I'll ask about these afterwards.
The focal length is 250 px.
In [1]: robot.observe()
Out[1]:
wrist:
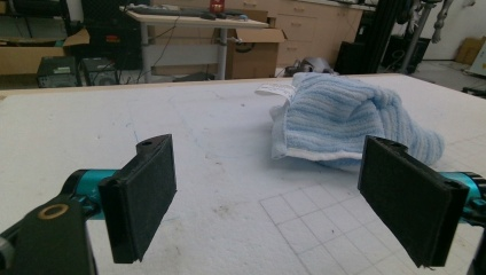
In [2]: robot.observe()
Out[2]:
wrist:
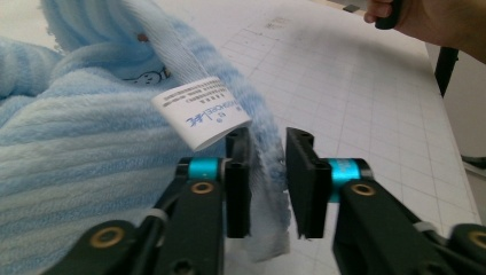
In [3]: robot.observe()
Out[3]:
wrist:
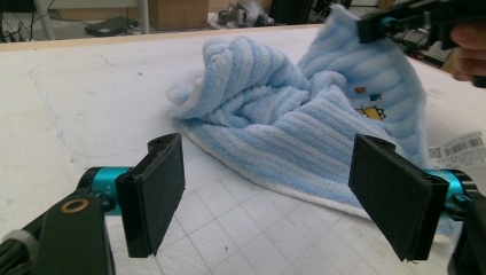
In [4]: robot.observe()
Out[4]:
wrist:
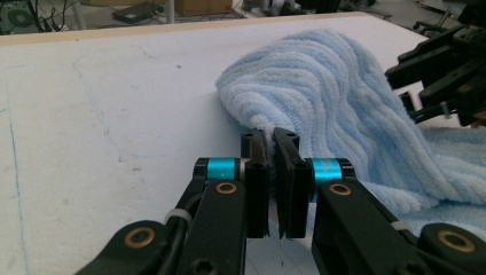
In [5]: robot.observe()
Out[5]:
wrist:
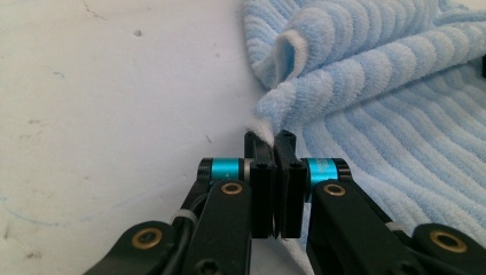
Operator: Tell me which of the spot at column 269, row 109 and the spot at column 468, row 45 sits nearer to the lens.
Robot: the spot at column 269, row 109
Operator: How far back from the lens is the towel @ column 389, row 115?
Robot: ~164 mm
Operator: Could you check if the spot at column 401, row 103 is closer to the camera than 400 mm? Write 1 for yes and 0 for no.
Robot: 1
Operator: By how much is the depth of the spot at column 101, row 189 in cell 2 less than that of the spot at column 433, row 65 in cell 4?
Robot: 112 mm
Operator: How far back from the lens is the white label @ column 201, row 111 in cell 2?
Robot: ~98 mm
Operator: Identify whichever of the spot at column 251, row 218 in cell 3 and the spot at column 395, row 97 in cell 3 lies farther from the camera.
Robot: the spot at column 395, row 97 in cell 3
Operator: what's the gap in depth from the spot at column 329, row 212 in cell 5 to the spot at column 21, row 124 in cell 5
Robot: ~60 mm
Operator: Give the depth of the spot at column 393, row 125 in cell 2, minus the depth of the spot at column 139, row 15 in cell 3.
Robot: -1550 mm
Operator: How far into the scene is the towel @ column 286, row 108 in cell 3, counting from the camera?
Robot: ~208 mm
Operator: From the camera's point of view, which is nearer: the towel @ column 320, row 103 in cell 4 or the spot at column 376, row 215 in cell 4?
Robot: the spot at column 376, row 215 in cell 4
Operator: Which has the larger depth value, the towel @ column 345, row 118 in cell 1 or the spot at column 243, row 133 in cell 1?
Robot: the spot at column 243, row 133 in cell 1
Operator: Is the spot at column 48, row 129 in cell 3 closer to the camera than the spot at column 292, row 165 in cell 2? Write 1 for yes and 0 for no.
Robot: 0
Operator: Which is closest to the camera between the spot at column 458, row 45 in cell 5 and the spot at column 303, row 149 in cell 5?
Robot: the spot at column 303, row 149 in cell 5
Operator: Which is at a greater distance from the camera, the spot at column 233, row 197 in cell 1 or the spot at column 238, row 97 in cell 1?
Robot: the spot at column 238, row 97 in cell 1
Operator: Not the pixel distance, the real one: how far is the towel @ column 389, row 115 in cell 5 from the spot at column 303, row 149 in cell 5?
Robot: ~79 mm
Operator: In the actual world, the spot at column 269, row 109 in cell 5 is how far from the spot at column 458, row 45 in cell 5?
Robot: ~164 mm
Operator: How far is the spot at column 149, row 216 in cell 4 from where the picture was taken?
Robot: ~141 mm
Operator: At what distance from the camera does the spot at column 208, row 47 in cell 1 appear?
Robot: ~1929 mm
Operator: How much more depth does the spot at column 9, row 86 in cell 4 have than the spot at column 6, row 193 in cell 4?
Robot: ~67 mm
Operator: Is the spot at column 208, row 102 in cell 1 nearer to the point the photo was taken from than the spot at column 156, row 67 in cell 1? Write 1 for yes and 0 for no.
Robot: 1
